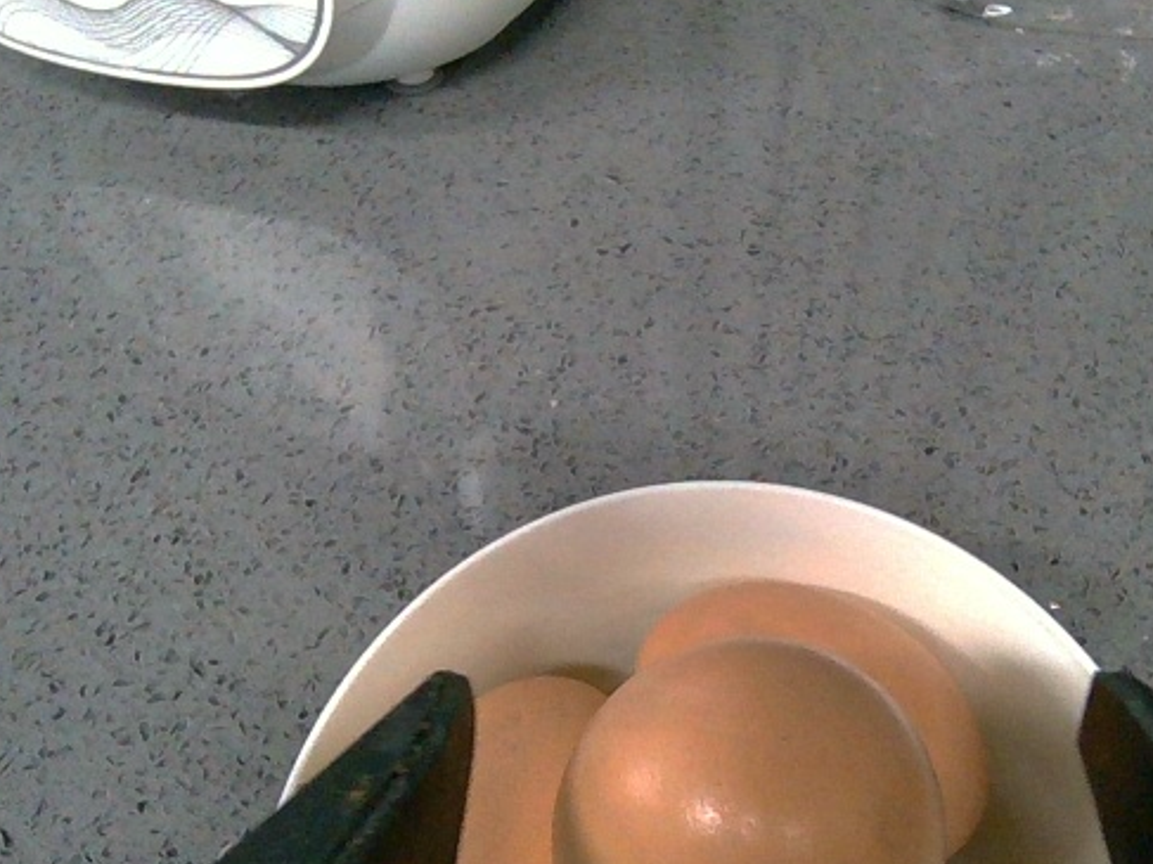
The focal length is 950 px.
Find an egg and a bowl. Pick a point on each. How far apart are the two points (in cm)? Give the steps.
Egg: at (749, 848), depth ≈ 8.6 cm
Bowl: at (576, 571), depth ≈ 14.7 cm
Difference across the image ≈ 3.0 cm
Depth difference = 14.7 - 8.6 = 6.1 cm
Straight-line distance = sqrt(difference across the image^2 + depth difference^2) = sqrt(3.0^2 + 6.1^2) = 6.8 cm
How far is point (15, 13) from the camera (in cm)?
26.5
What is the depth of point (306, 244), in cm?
26.0
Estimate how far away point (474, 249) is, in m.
0.258
